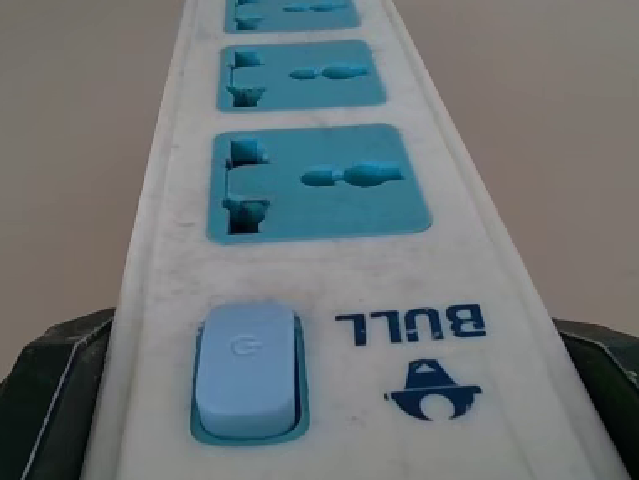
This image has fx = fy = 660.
Give me the depth of point (225, 222).
(A) 18 cm
(B) 10 cm
(C) 3 cm
(D) 6 cm
Answer: B
What's the camera depth reading for point (406, 430)?
(A) 4 cm
(B) 7 cm
Answer: B
Find the depth of point (123, 318).
(A) 8 cm
(B) 15 cm
Answer: A
